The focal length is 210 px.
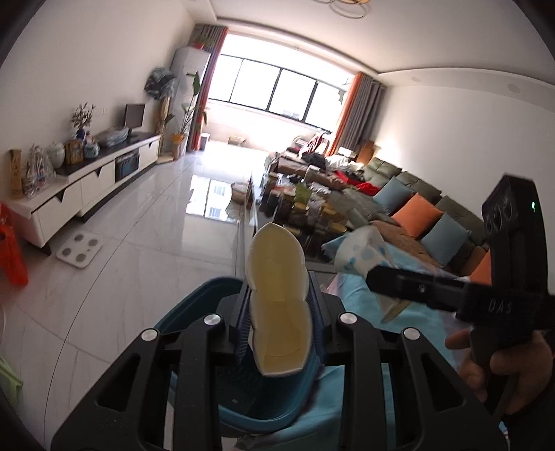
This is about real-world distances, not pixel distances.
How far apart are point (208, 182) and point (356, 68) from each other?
3.221 meters

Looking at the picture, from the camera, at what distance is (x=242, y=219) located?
1.932 meters

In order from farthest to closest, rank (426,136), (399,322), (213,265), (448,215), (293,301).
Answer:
(426,136) > (448,215) > (213,265) > (399,322) > (293,301)

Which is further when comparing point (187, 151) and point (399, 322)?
point (187, 151)

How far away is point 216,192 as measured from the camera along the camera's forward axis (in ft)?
7.451

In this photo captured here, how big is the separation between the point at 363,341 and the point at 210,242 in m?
1.518

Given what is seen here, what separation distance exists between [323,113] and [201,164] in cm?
316.4

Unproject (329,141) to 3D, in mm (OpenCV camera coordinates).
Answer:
(957, -1575, 3738)

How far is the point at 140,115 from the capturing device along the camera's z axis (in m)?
1.867

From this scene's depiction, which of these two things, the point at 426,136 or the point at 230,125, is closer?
the point at 426,136

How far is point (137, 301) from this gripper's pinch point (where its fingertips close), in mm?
1051

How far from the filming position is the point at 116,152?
1.298 meters

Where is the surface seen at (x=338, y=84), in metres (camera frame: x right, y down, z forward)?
(1.360, -3.215, 3.985)

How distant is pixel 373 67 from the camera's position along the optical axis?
263.6 cm

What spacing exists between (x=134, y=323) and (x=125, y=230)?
2.572ft

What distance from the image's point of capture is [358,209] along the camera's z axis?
2.171 metres

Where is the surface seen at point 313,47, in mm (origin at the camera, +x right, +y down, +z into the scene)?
(578, -2950, 2597)

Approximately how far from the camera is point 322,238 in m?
1.144

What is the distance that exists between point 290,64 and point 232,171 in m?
2.851

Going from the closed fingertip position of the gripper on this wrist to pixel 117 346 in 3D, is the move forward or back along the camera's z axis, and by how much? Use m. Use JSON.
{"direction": "forward", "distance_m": 0.459}

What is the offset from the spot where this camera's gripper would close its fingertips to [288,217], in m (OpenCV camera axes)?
(0.054, -0.082, 1.087)

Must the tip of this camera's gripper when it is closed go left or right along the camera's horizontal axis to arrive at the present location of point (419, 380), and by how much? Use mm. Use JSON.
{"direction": "right", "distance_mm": 43}

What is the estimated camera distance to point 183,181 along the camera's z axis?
7.430 feet

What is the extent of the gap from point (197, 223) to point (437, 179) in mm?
2703

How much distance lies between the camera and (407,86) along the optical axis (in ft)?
8.507

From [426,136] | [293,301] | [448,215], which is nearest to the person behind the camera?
[293,301]

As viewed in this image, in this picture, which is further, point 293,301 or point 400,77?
point 400,77
